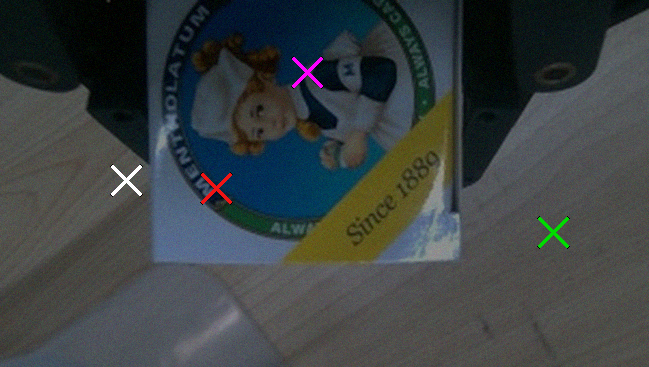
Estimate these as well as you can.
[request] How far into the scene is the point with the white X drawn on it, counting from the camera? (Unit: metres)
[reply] 0.221 meters
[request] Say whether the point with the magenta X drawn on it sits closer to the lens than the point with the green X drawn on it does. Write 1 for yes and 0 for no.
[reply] 1
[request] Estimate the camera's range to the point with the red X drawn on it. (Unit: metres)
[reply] 0.075 meters
